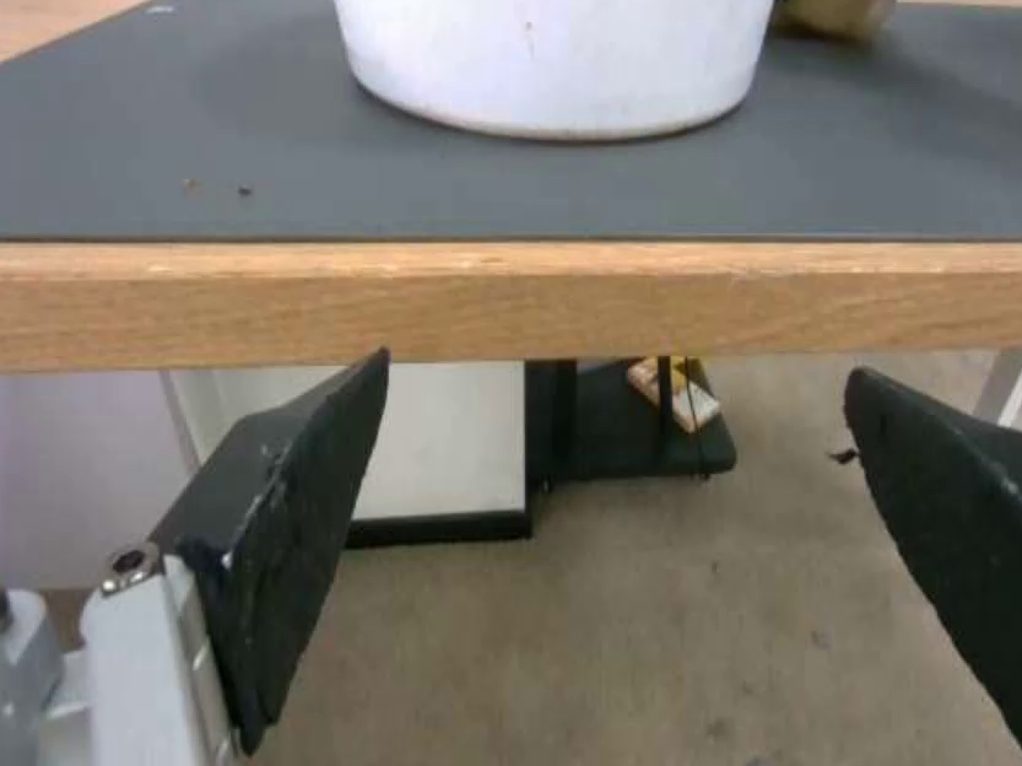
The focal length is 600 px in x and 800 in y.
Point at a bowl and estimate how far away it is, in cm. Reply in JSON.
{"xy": [551, 31], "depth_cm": 20.4}
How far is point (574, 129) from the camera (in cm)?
22.5
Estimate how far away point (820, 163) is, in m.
0.236
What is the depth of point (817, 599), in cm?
105.3
